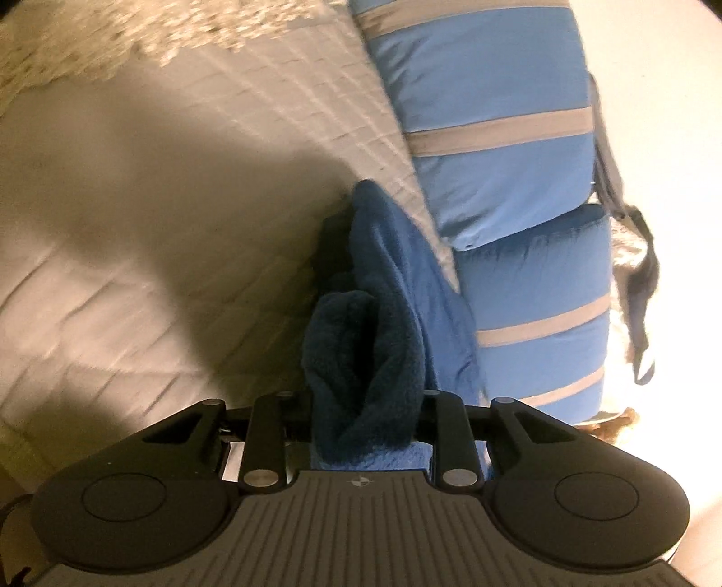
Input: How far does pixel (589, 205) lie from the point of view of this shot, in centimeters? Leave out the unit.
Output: 49.3
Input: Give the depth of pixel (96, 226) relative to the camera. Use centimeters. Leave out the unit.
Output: 11.6
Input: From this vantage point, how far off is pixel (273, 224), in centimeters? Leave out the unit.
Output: 22.9
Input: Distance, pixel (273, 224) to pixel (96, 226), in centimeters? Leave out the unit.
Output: 12.9
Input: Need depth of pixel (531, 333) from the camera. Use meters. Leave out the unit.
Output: 0.588
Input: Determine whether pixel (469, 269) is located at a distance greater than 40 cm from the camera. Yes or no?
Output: Yes
